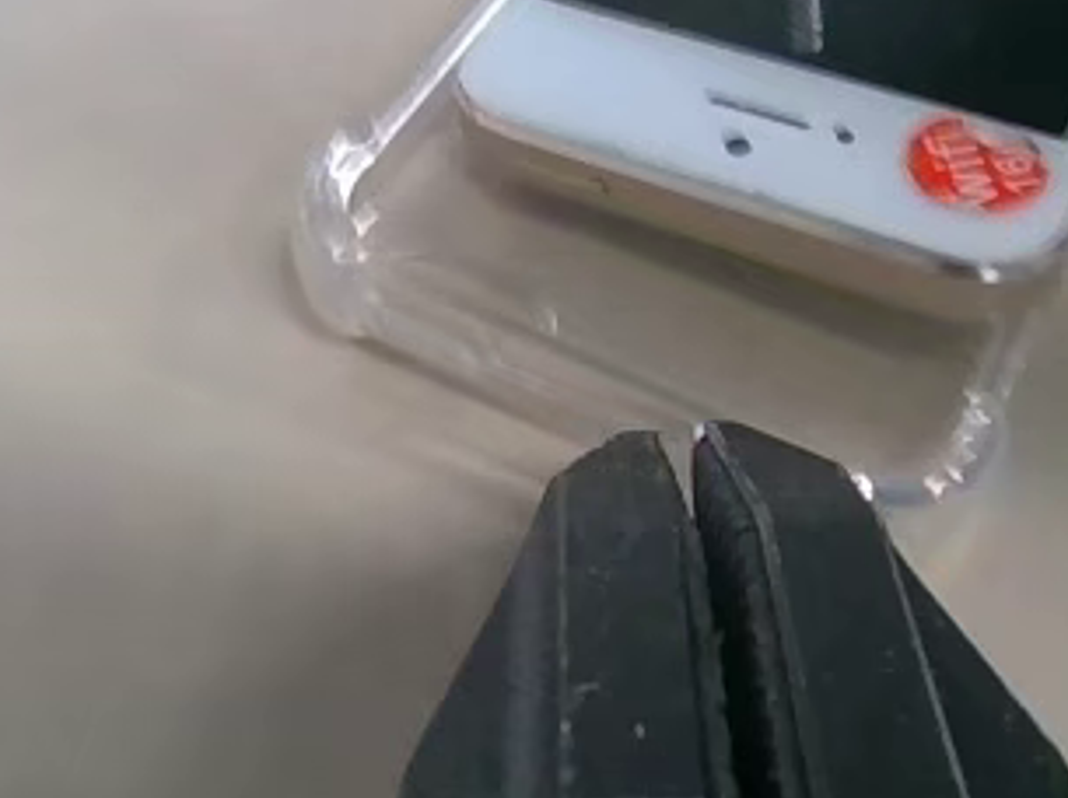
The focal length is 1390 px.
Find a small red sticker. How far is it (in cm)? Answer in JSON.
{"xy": [971, 173], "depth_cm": 11.1}
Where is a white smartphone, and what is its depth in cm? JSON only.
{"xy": [849, 8], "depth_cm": 12.3}
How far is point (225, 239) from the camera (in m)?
0.120
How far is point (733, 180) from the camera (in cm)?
11.1
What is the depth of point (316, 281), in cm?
11.7
